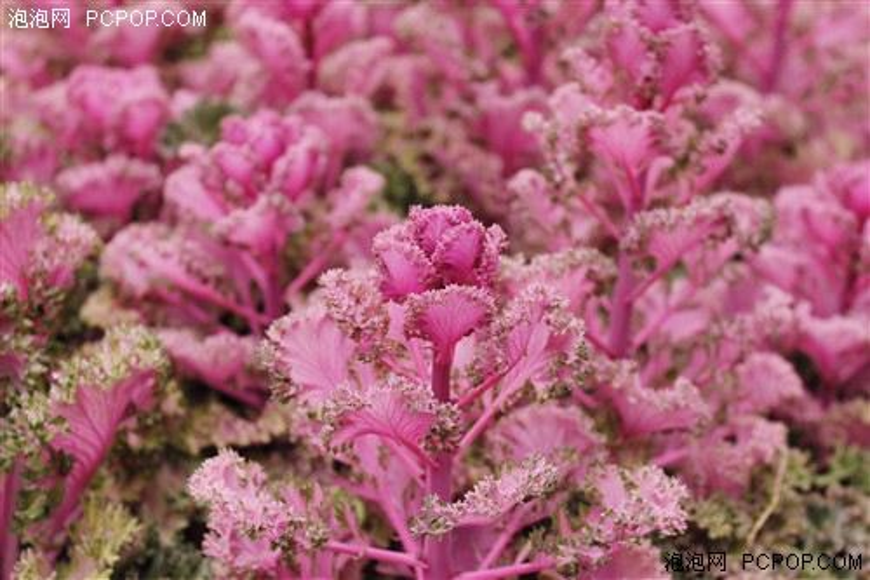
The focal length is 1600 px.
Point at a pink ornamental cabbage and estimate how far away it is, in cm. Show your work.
Position in the image: (432, 403)
Edge pixels: (390, 229), (474, 577)
Apparent size = √((474 - 390)² + (577 - 229)²) = 358 px
Real size ≈ 24.4 cm
Depth = focal length · real size / apparent size = 1600 · 24.4 / 358 = 109.1 cm
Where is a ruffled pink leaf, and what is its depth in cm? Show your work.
Position in the image: (100, 408)
Edge pixels: (46, 540), (136, 328)
Apparent size = √((136 - 46)² + (540 - 328)²) = 230 px
Real size ≈ 17.6 cm
Depth = focal length · real size / apparent size = 1600 · 17.6 / 230 = 122.4 cm
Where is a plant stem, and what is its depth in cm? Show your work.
Position in the image: (439, 478)
Edge pixels: (437, 579), (442, 357)
Apparent size = √((442 - 437)² + (579 - 357)²) = 222 px
Real size ≈ 15.5 cm
Depth = focal length · real size / apparent size = 1600 · 15.5 / 222 = 111.7 cm
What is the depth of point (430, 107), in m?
1.630
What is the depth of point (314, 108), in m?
1.493
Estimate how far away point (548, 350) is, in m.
1.100
